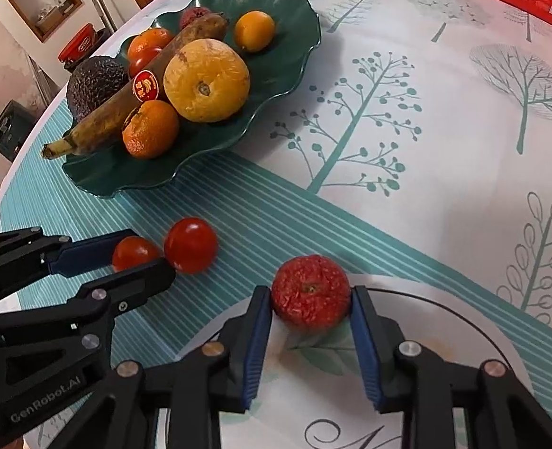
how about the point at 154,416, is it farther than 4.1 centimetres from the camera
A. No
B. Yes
B. Yes
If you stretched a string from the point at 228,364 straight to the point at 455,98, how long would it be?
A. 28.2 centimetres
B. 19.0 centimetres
B. 19.0 centimetres
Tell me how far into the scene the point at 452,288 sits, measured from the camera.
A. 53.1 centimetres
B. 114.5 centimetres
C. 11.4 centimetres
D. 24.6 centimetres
C. 11.4 centimetres
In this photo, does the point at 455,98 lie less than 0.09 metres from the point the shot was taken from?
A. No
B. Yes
A. No
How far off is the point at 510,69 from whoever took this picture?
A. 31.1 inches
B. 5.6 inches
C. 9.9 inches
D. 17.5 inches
B. 5.6 inches
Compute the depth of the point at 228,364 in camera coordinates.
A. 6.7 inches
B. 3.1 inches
B. 3.1 inches
